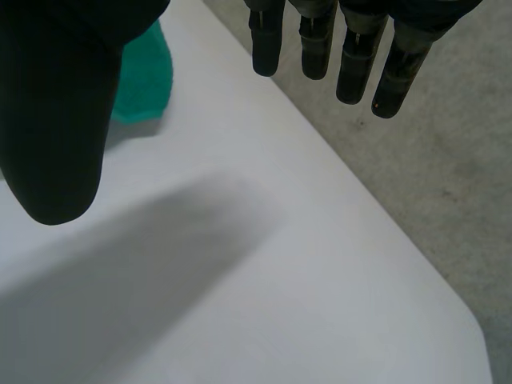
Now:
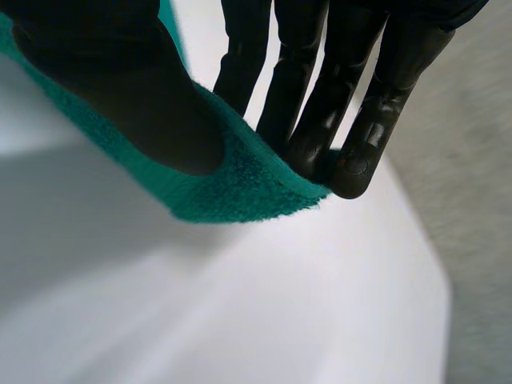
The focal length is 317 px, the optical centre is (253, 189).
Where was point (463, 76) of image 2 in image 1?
[435, 121]
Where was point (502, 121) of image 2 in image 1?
[482, 154]
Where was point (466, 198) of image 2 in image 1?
[470, 230]
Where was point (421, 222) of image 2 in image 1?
[433, 262]
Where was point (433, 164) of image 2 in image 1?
[429, 204]
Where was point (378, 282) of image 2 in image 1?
[407, 341]
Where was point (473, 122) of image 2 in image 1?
[456, 160]
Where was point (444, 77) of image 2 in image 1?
[418, 124]
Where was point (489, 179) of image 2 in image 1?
[487, 209]
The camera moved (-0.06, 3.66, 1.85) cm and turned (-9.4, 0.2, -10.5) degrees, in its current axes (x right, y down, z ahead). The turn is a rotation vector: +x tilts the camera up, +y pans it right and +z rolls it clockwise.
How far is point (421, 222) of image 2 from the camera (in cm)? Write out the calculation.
Same point in image 1: (433, 262)
Lens distortion: small
Corrected for the turn = (433, 262) rotated by (9.4, -0.2, 10.5) degrees = (415, 239)
Disparity in y = 239 − 222 = 17 px
Pixels from centre = 239 − 189 = 50 px
Depth = (focal length × move down − pixels from centre × move ahead) / disparity = (317 × 3.66 − 50 × 1.85) / 17 = (1160.22 − 92.5) / 17 = 1067.72 / 17 = 62.8 cm
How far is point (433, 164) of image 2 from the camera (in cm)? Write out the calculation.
Same point in image 1: (429, 204)
Lens distortion: small
Corrected for the turn = (429, 204) rotated by (9.4, -0.2, 10.5) degrees = (426, 184)
Disparity in y = 184 − 164 = 20 px
Pixels from centre = 184 − 189 = -5 px
Depth = (focal length × move down − pixels from centre × move ahead) / disparity = (317 × 3.66 − (-5) × 1.85) / 20 = (1160.22 − (-9.25)) / 20 = 1169.47 / 20 = 58.5 cm
